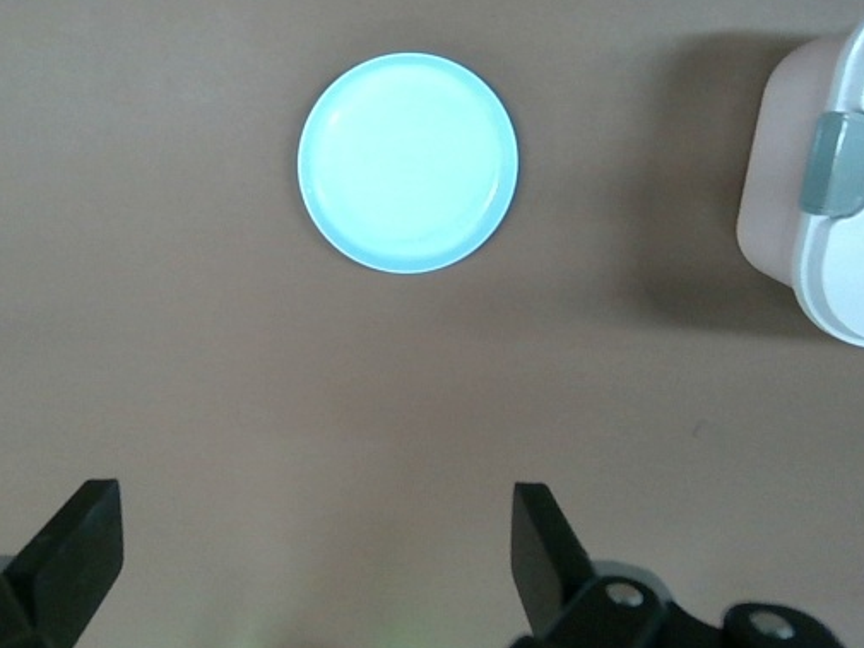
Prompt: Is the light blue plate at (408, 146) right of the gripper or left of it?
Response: right

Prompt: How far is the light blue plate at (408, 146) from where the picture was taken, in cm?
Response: 57

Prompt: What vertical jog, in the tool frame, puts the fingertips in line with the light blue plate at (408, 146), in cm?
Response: 13 up

